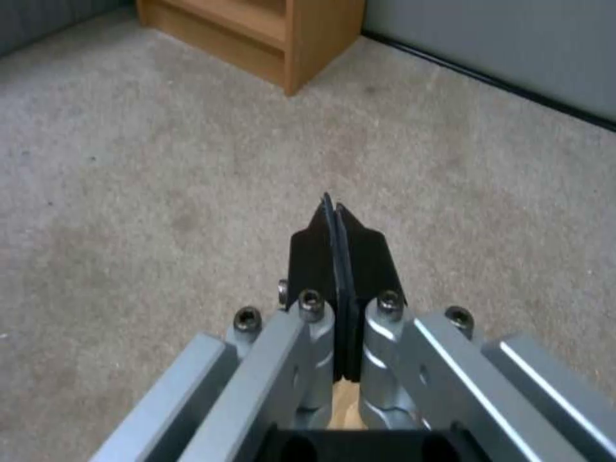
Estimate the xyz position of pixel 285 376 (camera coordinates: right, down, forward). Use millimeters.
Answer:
(-5, 26, 74)

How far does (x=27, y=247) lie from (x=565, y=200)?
0.66 meters

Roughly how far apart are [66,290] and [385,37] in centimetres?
67.1

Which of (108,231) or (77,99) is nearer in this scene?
(108,231)

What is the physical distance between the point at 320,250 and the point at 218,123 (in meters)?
0.40

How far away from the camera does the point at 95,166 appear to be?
1.312 feet

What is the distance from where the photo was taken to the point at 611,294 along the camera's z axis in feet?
1.13

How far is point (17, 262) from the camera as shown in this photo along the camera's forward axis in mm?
315

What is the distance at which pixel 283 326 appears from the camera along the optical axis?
0.08 m

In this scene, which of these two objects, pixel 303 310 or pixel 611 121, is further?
pixel 611 121

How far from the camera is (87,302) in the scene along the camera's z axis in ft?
0.98

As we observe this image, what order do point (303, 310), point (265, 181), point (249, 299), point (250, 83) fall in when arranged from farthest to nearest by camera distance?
1. point (250, 83)
2. point (265, 181)
3. point (249, 299)
4. point (303, 310)

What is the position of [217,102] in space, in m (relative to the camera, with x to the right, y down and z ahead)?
(-0.143, -0.153, 0.498)

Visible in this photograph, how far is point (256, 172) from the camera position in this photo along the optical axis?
1.364ft

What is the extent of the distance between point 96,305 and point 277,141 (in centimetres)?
26.9

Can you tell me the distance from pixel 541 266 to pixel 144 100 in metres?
0.57

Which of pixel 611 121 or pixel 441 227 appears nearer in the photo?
pixel 441 227

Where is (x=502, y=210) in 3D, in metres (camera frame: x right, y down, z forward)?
(0.256, -0.020, 0.407)

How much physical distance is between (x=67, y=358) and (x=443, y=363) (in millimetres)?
316

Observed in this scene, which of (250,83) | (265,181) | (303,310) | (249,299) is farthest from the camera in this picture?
(250,83)

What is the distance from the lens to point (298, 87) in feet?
1.75

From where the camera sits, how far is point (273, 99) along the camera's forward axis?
51.3cm

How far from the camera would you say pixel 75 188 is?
14.83 inches
